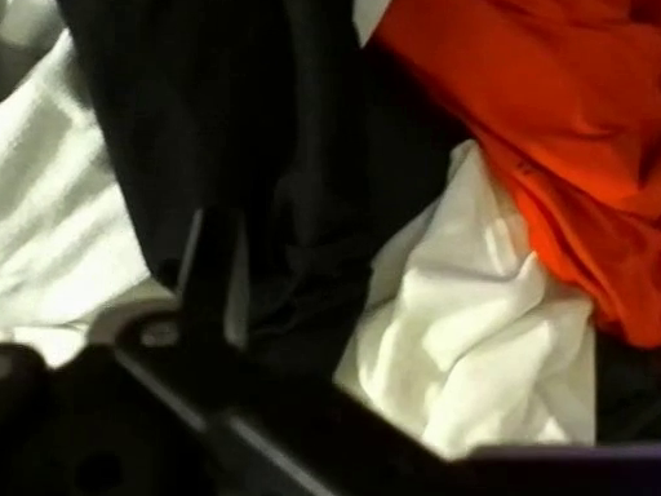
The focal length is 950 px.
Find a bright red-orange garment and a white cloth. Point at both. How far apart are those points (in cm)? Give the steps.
Bright red-orange garment: at (559, 31), depth ~ 58.3 cm
White cloth: at (467, 363), depth ~ 53.2 cm
Offset across the image ~ 20.3 cm
Depth offset = 58.3 - 53.2 = 5.1 cm
Total distance = sqrt(offset across the image**2 + depth offset**2) = sqrt(20.3**2 + 5.1**2) = 20.9 cm
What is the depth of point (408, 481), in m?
0.084
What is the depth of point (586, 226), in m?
0.553
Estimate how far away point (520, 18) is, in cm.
57.4
